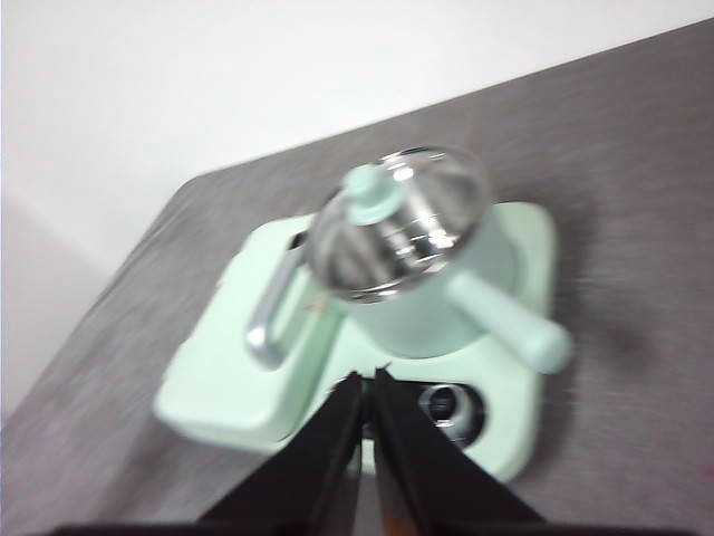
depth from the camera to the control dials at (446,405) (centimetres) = 34
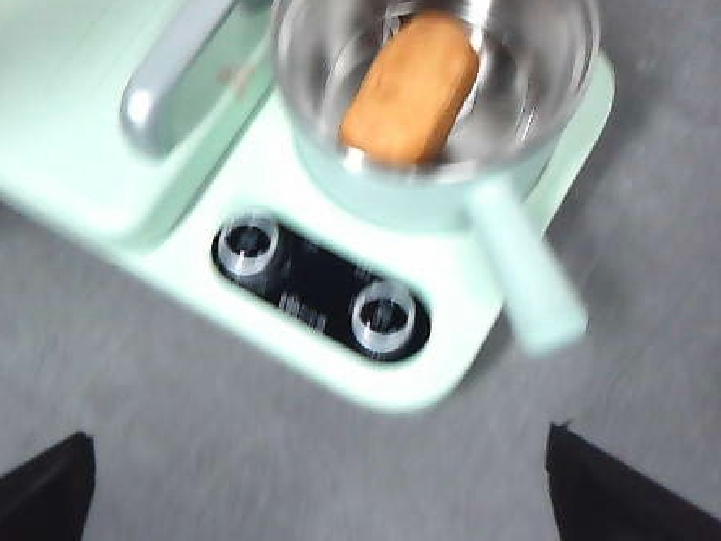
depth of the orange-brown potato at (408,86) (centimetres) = 35
